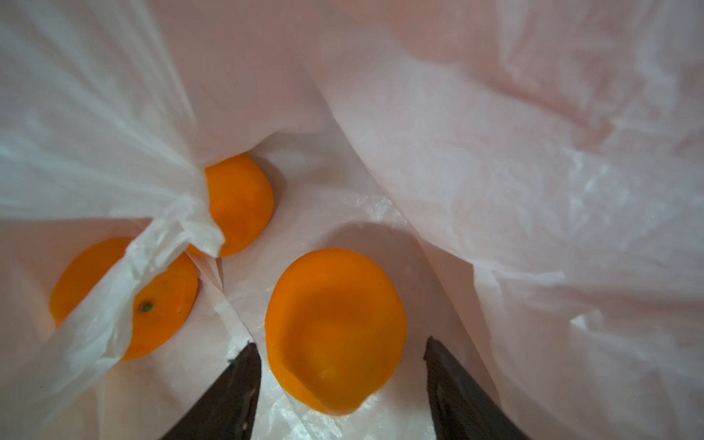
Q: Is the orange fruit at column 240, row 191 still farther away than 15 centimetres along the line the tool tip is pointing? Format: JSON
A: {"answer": false}
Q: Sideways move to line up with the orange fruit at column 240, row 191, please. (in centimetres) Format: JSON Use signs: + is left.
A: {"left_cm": 6.8}
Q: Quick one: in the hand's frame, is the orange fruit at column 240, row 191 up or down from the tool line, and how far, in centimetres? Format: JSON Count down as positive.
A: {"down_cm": -2.4}
